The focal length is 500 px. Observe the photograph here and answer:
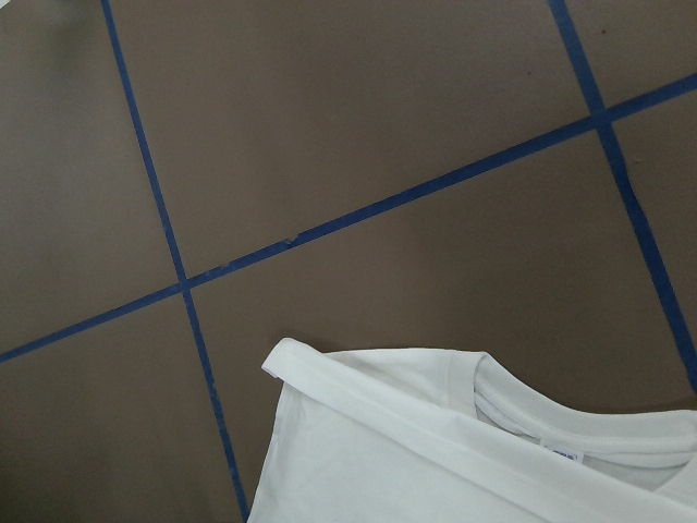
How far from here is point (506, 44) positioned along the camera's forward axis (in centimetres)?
37.9

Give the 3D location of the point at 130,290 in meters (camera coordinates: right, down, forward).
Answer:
(-0.230, 0.032, 0.526)

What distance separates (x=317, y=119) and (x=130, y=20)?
0.829 ft

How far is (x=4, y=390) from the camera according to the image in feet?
1.992

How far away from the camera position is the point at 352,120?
1.405 feet

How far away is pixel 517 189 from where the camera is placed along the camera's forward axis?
37.7cm

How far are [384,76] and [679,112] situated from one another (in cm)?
21.4

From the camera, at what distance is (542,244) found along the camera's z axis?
0.370 metres

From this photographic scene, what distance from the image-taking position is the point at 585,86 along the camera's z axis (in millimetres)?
359

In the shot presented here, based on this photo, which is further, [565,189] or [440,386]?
[440,386]

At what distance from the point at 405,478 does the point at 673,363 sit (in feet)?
0.710

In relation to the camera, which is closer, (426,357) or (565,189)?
(565,189)

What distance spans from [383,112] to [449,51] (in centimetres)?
6.8

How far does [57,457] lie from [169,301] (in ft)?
0.811

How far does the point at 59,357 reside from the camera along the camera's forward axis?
1.867ft

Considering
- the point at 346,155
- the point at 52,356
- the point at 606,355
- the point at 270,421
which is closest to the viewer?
the point at 606,355

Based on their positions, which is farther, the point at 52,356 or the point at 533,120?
the point at 52,356

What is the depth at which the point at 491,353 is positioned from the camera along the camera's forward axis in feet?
1.263

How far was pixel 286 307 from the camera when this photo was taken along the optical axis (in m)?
0.453

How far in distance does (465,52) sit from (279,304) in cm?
26.2

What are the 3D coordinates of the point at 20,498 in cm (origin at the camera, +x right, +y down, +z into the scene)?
(-39.4, 28.6, 59.8)

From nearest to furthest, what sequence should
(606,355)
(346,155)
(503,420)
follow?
(606,355) < (503,420) < (346,155)

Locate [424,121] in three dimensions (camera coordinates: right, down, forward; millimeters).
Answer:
(60, -111, 404)
